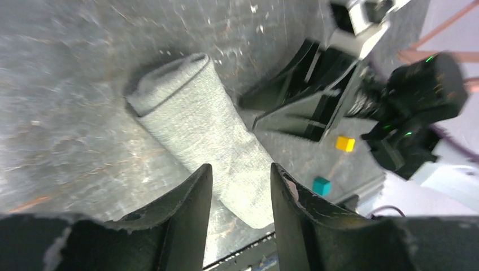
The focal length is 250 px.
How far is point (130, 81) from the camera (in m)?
0.22
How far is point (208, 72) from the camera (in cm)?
22.1
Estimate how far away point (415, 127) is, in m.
0.29
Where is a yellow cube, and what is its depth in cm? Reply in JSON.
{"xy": [344, 142], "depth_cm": 49.4}
